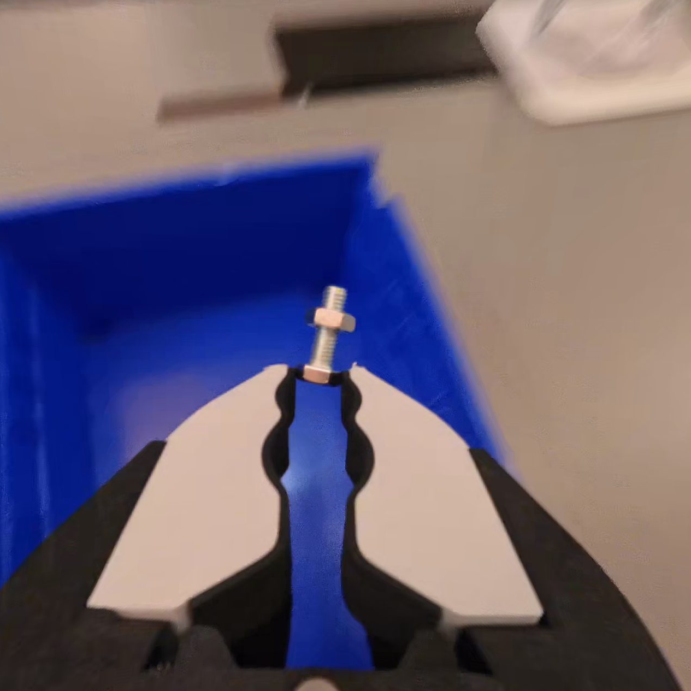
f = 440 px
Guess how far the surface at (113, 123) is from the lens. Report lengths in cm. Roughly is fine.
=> Approximately 40 cm.
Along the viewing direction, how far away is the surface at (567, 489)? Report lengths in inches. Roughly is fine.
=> Approximately 11 in.
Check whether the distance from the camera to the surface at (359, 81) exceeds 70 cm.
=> No.
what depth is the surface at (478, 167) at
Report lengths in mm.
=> Approximately 420 mm.
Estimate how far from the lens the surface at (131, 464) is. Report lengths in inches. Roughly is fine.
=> Approximately 3 in.
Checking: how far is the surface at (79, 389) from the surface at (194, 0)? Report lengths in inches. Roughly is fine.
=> Approximately 17 in.
